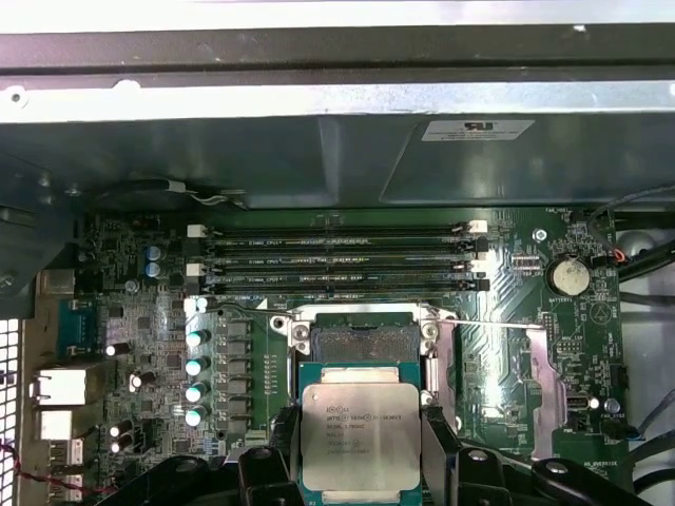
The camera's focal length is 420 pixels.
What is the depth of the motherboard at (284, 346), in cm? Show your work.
True size ≈ 30.6 cm
Endpoints: (59, 347), (620, 345)
Apparent size = √((620 − 59)² + (347 − 345)²) = 561 px
Distance from the camera = focal length × true size / apparent size = 420 × 30.6 / 561 = 22.9 cm
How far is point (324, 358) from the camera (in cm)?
22.7
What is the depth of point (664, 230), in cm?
25.1
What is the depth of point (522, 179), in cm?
18.5
